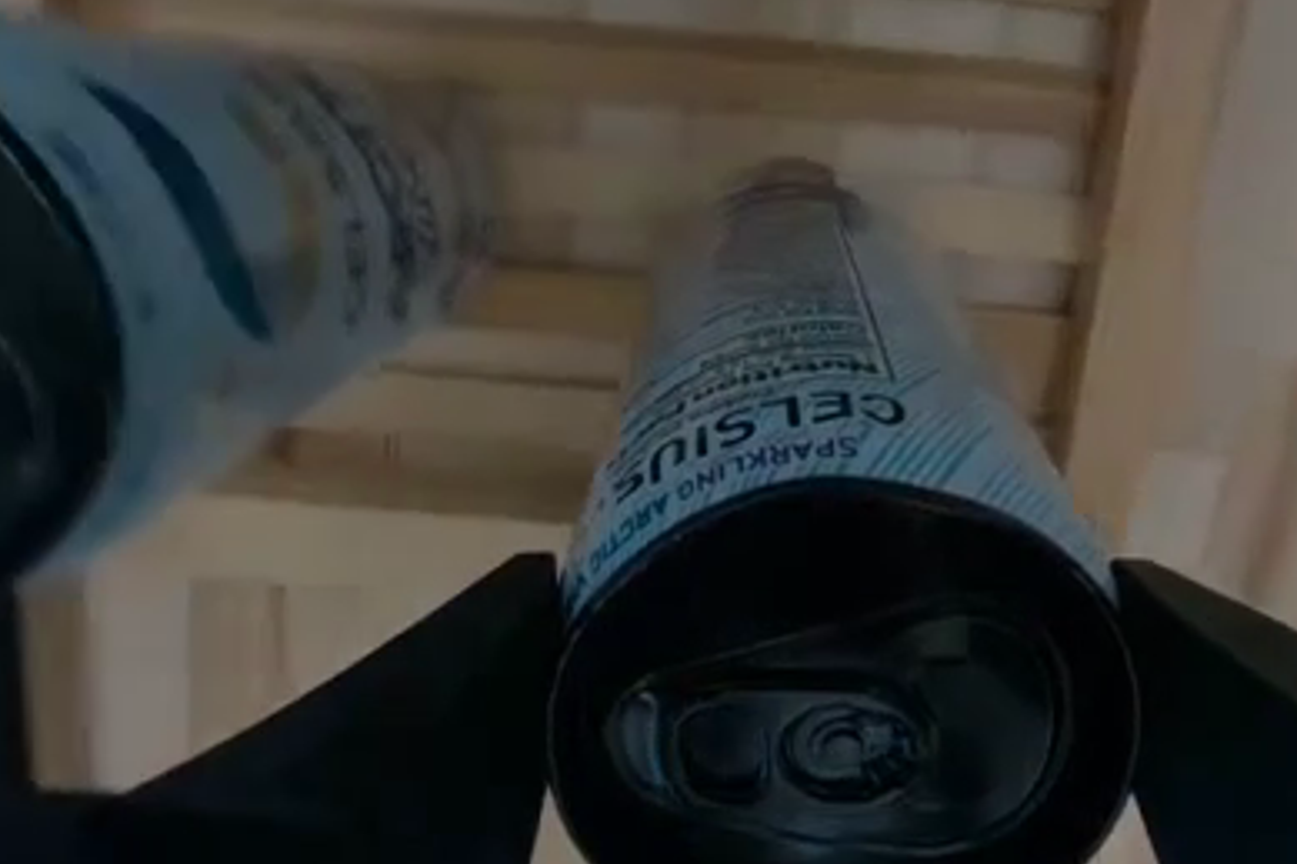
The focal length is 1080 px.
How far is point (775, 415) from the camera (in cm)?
10.1
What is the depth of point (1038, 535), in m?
0.092
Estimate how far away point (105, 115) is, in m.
0.099
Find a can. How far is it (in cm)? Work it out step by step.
Pixel: (845, 698)
Opposite edges: (575, 540), (1112, 595)
Span in pixels = sqrt((1112 - 575)^2 + (595 - 540)^2) = 540 px
Real span: about 4.9 cm
Depth = focal length * real span / span in pixels = 1080 * 4.9 / 540 = 9.8 cm
